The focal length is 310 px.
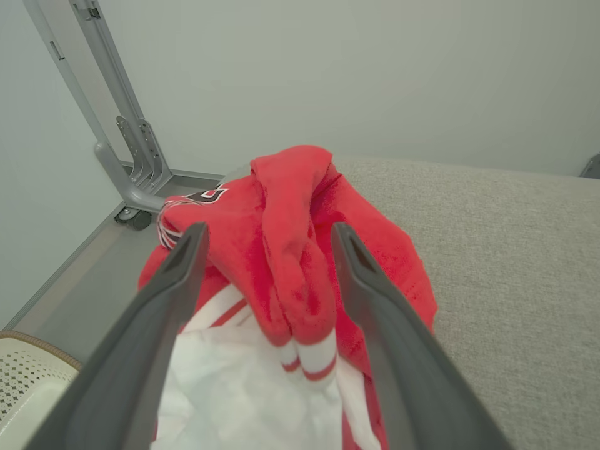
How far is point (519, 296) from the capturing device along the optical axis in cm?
22.4

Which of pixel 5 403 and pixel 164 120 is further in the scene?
pixel 164 120

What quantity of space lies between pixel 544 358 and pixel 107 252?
87.6cm

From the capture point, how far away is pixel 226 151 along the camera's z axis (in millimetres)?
751

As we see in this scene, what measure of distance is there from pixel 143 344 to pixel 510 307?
0.771ft

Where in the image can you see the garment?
(292,250)

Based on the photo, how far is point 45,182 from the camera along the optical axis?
1.749ft

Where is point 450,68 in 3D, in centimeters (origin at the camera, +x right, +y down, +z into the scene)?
(24.2, -25.2, 50.3)

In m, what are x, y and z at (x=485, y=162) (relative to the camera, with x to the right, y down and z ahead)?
(0.344, -0.118, 0.600)

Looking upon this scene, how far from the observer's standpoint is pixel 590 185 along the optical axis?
1.056ft

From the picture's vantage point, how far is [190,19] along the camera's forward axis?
1.771 feet

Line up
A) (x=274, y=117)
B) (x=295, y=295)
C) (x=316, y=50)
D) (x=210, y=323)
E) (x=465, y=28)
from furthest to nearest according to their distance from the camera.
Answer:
(x=274, y=117), (x=316, y=50), (x=465, y=28), (x=210, y=323), (x=295, y=295)

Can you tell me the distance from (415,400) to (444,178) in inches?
12.36

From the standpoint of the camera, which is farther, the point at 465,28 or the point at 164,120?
the point at 164,120

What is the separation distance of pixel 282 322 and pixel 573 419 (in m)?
0.179

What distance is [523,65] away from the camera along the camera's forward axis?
1.567 feet

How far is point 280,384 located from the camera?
0.369 feet

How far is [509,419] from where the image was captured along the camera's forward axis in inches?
6.79
